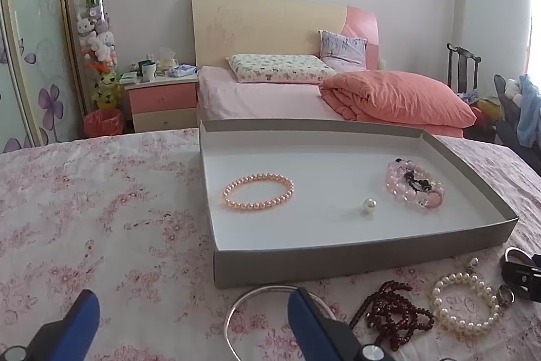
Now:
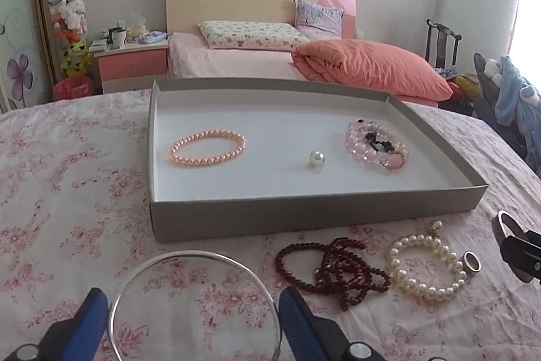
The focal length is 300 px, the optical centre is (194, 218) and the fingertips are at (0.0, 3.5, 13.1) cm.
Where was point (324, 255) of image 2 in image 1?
[374, 299]
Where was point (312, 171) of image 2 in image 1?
[366, 218]
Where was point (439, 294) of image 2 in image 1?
[477, 329]
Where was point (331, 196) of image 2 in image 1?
[381, 242]
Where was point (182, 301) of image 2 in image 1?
[244, 346]
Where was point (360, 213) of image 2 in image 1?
[405, 255]
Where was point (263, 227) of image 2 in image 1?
[317, 273]
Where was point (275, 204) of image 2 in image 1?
[331, 251]
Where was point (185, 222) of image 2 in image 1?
[248, 271]
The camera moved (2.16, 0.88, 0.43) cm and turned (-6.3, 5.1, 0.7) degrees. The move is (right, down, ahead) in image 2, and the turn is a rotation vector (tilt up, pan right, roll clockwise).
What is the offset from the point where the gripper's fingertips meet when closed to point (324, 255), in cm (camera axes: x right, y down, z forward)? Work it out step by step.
Same point in image 1: (374, 299)
Lens distortion: too large to triangulate
Depth ≈ 17.8 cm
Right of the camera ≈ 8.3 cm
Down from the camera ≈ 2.4 cm
From the fingertips = (right, down, depth) - fingertips = (8.3, 2.4, 17.8) - (0.0, 3.5, 13.1) = (8.3, -1.1, 4.7) cm
Would the fingertips close on that exact spot? no
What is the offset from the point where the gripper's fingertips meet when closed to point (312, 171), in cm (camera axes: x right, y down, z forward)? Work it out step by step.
Same point in image 1: (366, 218)
Lens distortion: too large to triangulate
Depth ≈ 24.6 cm
Right of the camera ≈ 10.3 cm
Down from the camera ≈ -4.1 cm
From the fingertips = (right, down, depth) - fingertips = (10.3, -4.1, 24.6) - (0.0, 3.5, 13.1) = (10.3, -7.6, 11.5) cm
Would the fingertips close on that exact spot? no
